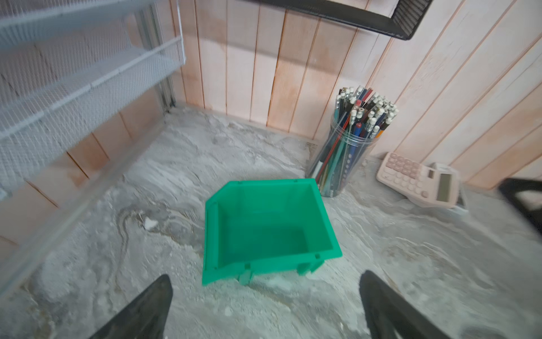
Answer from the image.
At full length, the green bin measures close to 0.184 m.
